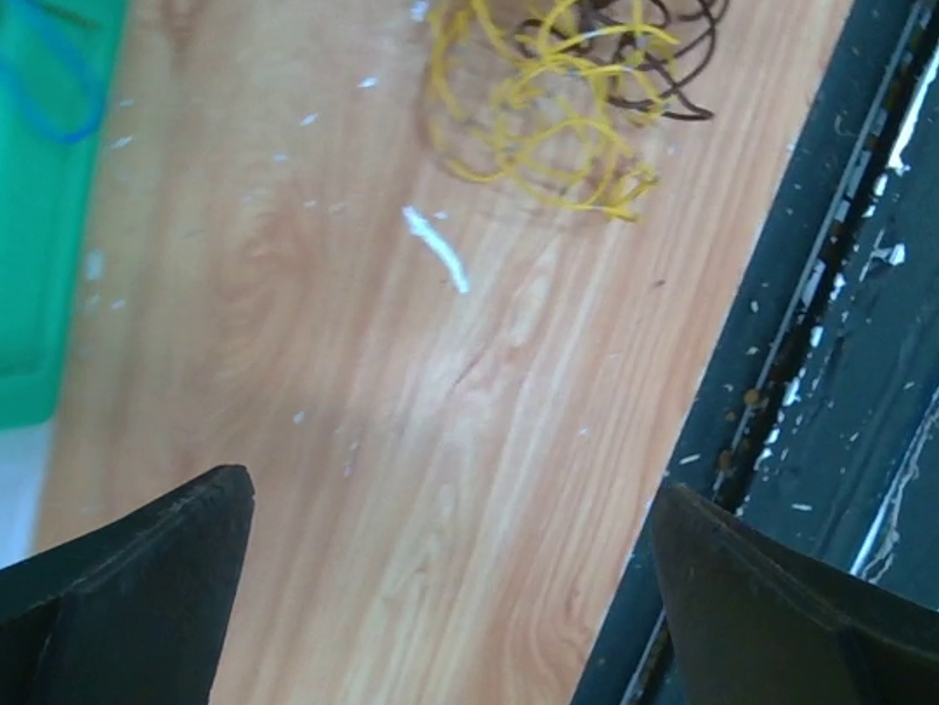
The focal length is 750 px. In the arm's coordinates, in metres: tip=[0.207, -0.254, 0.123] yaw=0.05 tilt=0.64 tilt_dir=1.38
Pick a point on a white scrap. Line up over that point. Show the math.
White scrap: pixel (420, 230)
Going straight down, the gripper lands at: (394, 370)
Gap right in the picture ≈ 0.008 m
Gap up in the picture ≈ 0.048 m
Picture right, in the arm's axes = (cos(yaw), sin(yaw)) = (cos(0.05), sin(0.05)) = (0.999, 0.050)
Picture up, in the arm's axes = (-sin(yaw), cos(yaw)) = (-0.050, 0.999)
Move = gap right × picture right + gap up × picture up = 0.008 × (0.999, 0.050) + 0.048 × (-0.050, 0.999) = (0.006, 0.048) m
Goal = tip + move = (0.207, -0.254) + (0.006, 0.048) = (0.213, -0.206) m
Distance to move = √(0.006² + 0.048²) = 0.048 m
Lined up before moving (within 0.02 m)? 0.048 ≥ 0.02, so no
